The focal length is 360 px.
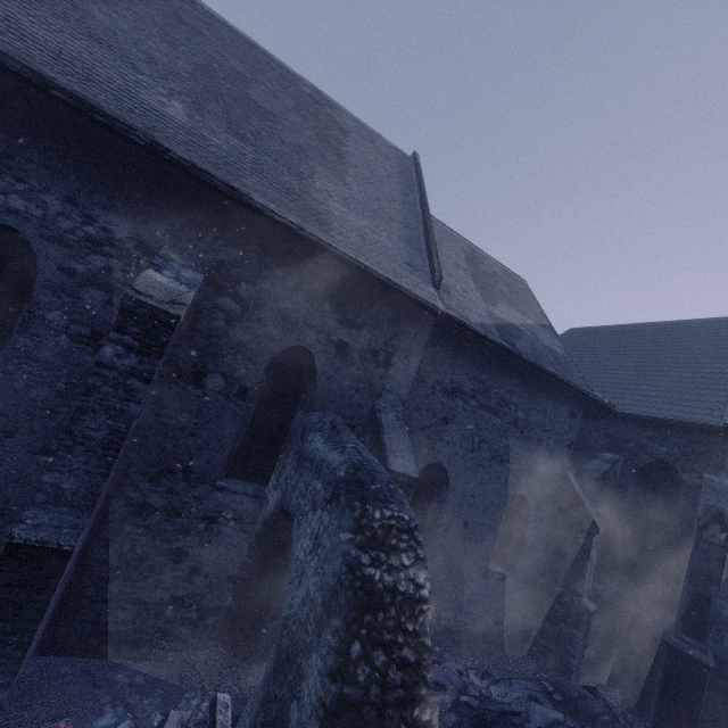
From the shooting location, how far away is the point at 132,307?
4508mm

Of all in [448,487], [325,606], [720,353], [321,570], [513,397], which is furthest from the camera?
[720,353]

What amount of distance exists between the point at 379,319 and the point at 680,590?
9.87 meters

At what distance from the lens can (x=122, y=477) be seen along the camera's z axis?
5.41 metres

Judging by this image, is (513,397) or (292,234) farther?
(513,397)

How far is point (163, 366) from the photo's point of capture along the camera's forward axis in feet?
18.4

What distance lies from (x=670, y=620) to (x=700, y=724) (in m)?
1.88

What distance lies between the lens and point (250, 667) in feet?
20.0

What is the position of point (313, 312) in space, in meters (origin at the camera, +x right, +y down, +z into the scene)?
(-0.93, -0.95, 6.65)

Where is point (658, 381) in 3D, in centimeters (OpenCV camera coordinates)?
(964, 58, 1194)

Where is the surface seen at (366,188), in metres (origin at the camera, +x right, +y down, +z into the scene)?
(0.07, -4.32, 8.94)

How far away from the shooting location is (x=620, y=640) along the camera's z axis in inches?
366

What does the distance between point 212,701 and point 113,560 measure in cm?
237

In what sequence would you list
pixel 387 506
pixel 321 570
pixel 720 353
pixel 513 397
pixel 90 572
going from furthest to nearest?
pixel 720 353 > pixel 513 397 > pixel 90 572 > pixel 387 506 > pixel 321 570

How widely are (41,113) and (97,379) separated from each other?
386 centimetres

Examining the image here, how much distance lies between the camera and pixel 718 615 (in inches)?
336

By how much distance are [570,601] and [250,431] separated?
8893mm

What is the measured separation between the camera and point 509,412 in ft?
30.3

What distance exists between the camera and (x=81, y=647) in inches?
205

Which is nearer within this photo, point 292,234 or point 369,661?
point 369,661

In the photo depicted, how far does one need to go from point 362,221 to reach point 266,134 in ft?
8.63

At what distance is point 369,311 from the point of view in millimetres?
7133
